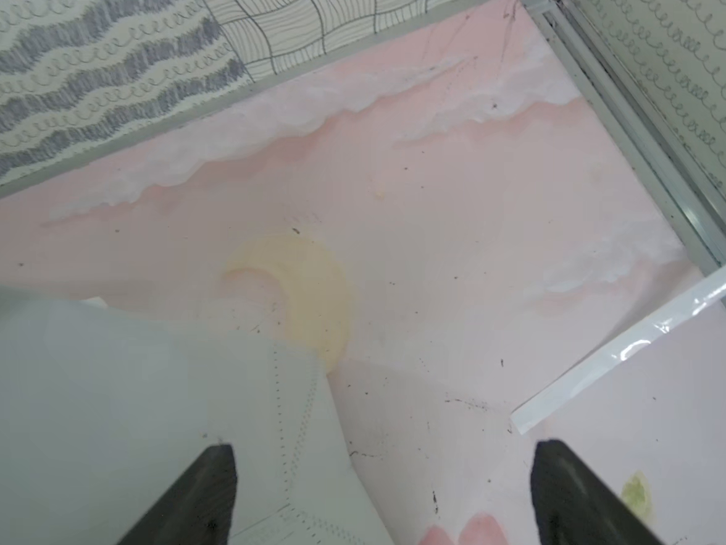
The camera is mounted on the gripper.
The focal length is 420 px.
Along the viewing direction, how far away is the point at (660, 82), in centimetres?
Answer: Approximately 39.4 centimeters.
Along the viewing direction, how far away is the point at (228, 31), in centimetres?
Answer: Approximately 45.3 centimeters.
Along the viewing direction, how far away is the point at (416, 340), in centimetres?
Answer: Approximately 35.1 centimeters.
Along the viewing direction, how far away is the point at (474, 429), in centimetres?
Answer: Approximately 32.0 centimeters.
Along the viewing direction, how far away is the point at (387, 228), in centimetres?
Answer: Approximately 39.1 centimeters.
Along the viewing direction, how far away is the point at (230, 236), in centimetres?
Answer: Approximately 43.2 centimeters.
Please report the distance between the lens and the point at (232, 152). I need it in centimetres.
Answer: Approximately 46.9 centimeters.
Calculate the distance from the point at (387, 228) to the point at (228, 31). I need it in centimetres.
Answer: Approximately 28.6 centimeters.
